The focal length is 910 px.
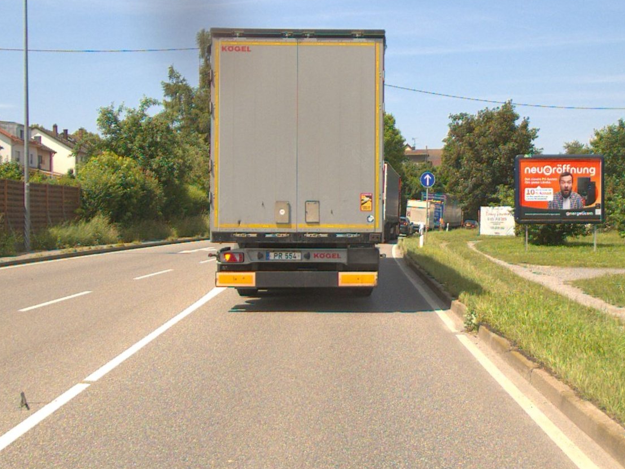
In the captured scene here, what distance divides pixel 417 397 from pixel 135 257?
20.9m

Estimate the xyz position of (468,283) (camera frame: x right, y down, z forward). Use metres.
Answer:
(2.72, 0.82, 15.79)

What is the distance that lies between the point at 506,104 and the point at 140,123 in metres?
29.1

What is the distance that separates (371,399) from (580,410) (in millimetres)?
1676

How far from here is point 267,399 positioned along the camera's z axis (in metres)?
7.34

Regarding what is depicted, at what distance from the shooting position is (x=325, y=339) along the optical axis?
10631mm

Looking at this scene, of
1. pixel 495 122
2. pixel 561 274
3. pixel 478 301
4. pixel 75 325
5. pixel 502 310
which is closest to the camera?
pixel 502 310

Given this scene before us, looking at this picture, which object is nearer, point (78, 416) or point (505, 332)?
point (78, 416)

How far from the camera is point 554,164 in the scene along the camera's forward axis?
128 feet

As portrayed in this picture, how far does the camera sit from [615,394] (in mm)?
6568

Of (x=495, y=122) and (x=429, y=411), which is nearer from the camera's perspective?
(x=429, y=411)

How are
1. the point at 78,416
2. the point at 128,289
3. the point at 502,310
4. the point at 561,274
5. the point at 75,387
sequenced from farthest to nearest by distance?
1. the point at 561,274
2. the point at 128,289
3. the point at 502,310
4. the point at 75,387
5. the point at 78,416

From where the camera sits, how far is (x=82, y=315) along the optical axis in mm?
13022

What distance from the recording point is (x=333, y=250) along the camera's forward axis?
1663 centimetres

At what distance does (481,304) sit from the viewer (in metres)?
12.0

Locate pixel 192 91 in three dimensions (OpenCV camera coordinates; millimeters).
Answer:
(-9016, -10226, 68573)

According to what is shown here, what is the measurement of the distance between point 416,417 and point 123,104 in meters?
39.1

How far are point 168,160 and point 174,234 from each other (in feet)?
11.1

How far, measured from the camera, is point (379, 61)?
13.2 meters

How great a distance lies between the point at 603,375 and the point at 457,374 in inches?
62.4

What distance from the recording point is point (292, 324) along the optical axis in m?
12.6

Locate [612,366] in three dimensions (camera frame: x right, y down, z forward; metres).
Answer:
(2.49, 1.04, 7.47)

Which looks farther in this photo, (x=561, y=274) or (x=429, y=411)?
(x=561, y=274)
